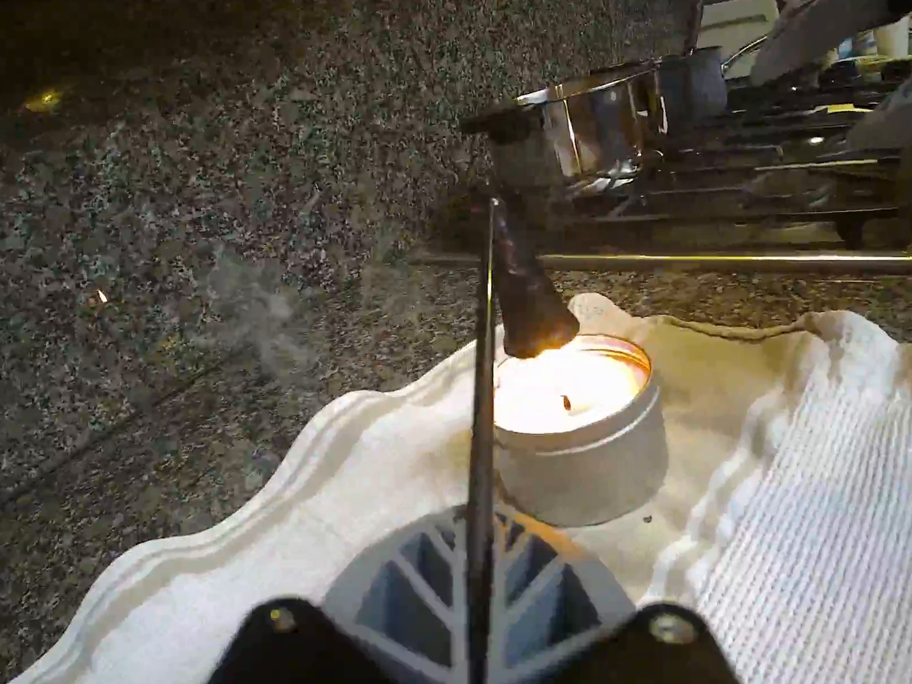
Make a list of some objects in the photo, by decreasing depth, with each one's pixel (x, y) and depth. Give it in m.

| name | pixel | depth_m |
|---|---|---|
| stainless steel pot | [595, 132] | 0.526 |
| white candle | [580, 383] | 0.252 |

